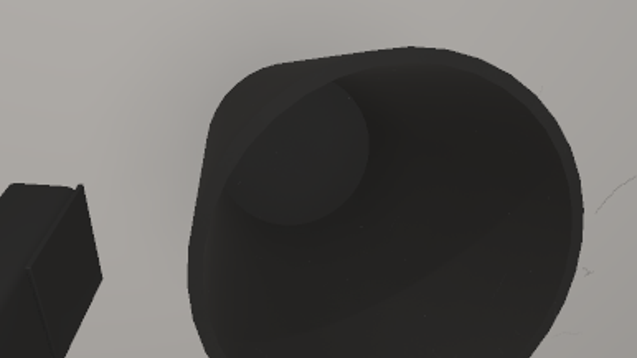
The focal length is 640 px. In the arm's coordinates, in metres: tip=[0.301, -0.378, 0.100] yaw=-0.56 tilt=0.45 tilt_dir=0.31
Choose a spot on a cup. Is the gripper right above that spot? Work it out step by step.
Cup: at (380, 238)
Spot straight below the gripper: (263, 121)
Gap right in the image ≈ 0.034 m
Gap up in the image ≈ -0.032 m
Image right, in the arm's axes = (cos(yaw), sin(yaw)) = (cos(-0.56), sin(-0.56)) = (0.847, -0.531)
Image up, in the arm's axes = (-sin(yaw), cos(yaw)) = (0.531, 0.847)
Move = gap right * image right + gap up * image up = 0.034 * (0.847, -0.531) + (-0.032) * (0.531, 0.847) = (0.012, -0.045) m
New position = tip + move = (0.301, -0.378) + (0.012, -0.045) = (0.313, -0.423) m
Distance to move = sqrt(0.012^2 + (-0.045)^2) = 0.047 m
Lined up (within 0.02 m)? 0.047 >= 0.02, so no
